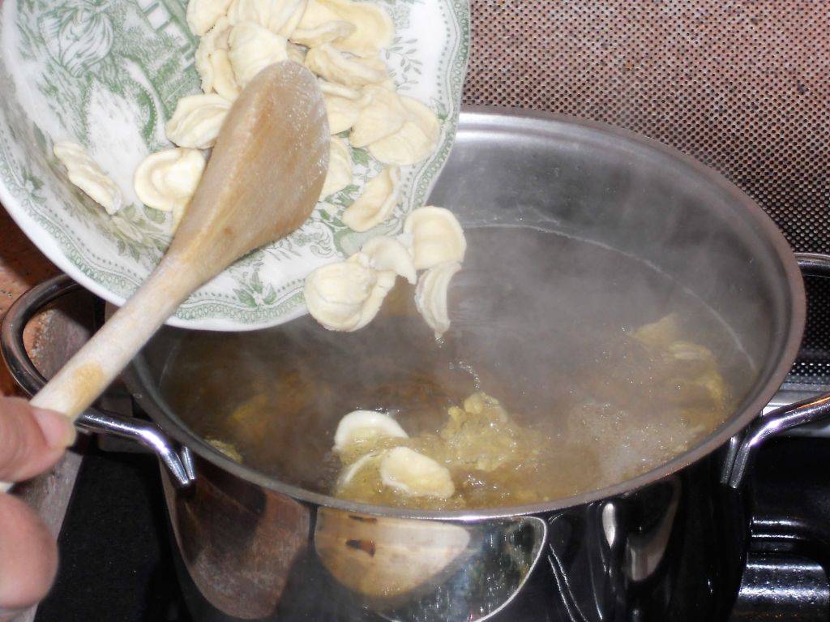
[INFO] breadth of the dried pasta piece located at <346, 293>: 3.2 centimeters
[INFO] the pot rim located at <596, 494> maximum length: 22.9 centimeters
[INFO] camera-to-wooden spoon located at <216, 220> distance: 48.6 centimeters
[INFO] nearer to lens (the dried pasta piece located at <346, 293> / the pot rim located at <596, 494>): The pot rim
